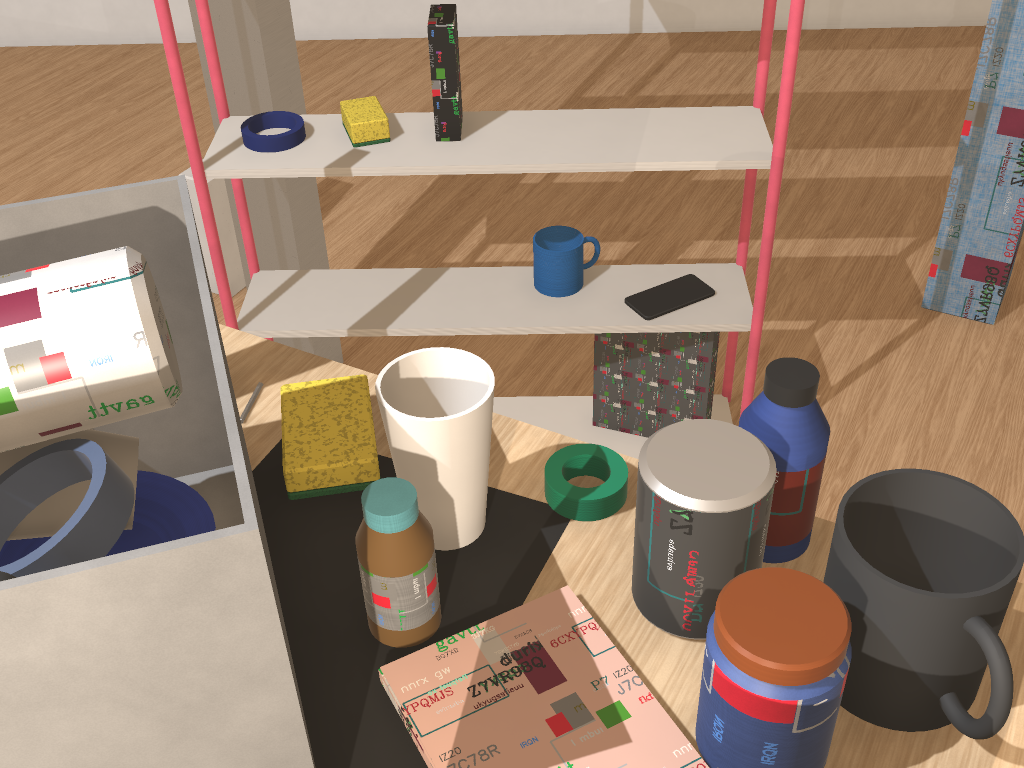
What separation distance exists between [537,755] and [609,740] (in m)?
0.038

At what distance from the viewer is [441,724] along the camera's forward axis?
61.0 centimetres

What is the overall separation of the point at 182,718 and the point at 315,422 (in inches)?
12.70

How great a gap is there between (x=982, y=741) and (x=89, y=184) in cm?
289.0

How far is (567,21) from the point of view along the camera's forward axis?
147.38 inches

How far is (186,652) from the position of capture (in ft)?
1.513

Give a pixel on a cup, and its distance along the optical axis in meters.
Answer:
(441, 443), 0.658 meters

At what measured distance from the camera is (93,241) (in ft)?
2.173

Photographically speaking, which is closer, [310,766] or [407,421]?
[310,766]

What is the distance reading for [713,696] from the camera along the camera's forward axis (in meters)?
0.560

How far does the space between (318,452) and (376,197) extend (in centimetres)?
226.2

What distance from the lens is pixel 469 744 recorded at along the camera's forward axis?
0.600 meters

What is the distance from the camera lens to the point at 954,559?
0.636m

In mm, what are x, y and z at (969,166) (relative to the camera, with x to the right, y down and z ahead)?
(901, -428, 2269)

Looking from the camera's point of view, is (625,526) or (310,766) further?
(625,526)

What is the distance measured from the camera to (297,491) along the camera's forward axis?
2.496ft

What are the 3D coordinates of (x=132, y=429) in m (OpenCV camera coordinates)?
(-0.246, 0.029, 0.746)

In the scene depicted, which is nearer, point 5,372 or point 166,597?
point 166,597

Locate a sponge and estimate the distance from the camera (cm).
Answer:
(328, 437), 77.2 cm
